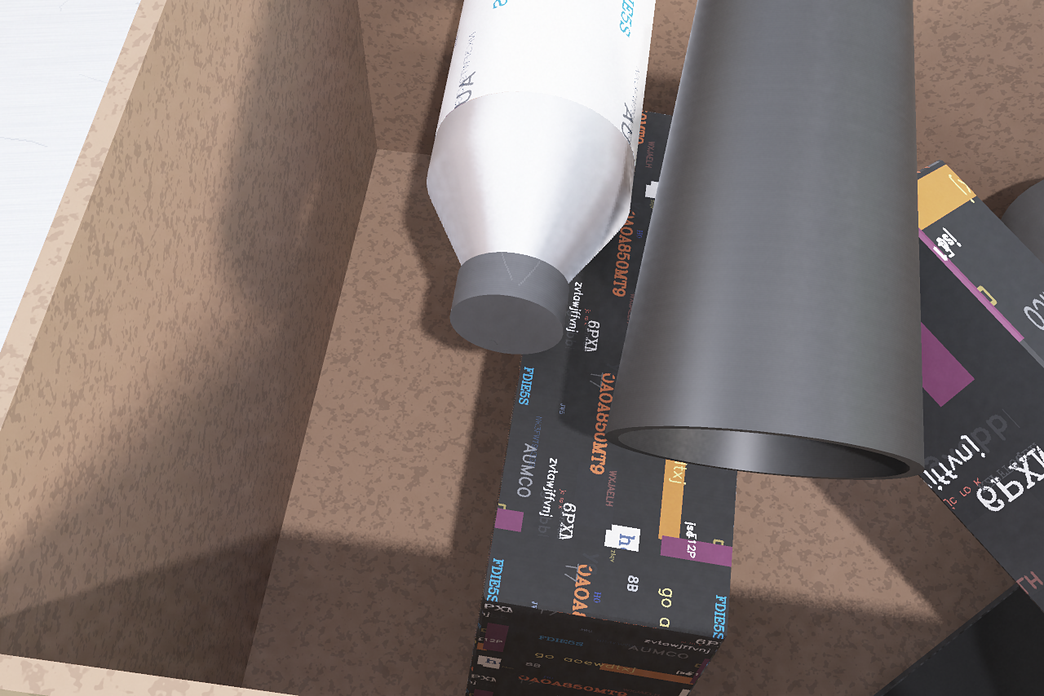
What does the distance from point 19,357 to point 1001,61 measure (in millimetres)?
352

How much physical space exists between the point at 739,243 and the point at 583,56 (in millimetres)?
110

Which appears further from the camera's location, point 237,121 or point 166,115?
point 237,121

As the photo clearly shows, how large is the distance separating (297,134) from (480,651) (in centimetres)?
16.8

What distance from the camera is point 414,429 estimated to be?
0.49m

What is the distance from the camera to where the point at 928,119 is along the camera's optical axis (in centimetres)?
49.9

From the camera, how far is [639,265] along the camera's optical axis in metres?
0.40

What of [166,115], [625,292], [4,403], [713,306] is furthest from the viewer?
[625,292]

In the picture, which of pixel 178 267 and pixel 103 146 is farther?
pixel 178 267

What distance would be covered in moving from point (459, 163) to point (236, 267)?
70mm

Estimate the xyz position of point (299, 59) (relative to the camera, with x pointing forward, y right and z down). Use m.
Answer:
(0.418, -0.068, -0.088)

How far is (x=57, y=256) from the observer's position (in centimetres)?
26.3

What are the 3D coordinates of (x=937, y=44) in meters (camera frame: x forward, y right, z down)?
(0.468, 0.142, -0.104)

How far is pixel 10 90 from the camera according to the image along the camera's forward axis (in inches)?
22.73

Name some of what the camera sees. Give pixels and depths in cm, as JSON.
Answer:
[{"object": "bottle", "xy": [536, 156], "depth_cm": 35.3}]

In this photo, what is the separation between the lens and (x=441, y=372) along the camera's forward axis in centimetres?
50.2

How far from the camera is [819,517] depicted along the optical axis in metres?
0.47

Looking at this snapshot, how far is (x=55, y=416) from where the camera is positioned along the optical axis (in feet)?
0.87
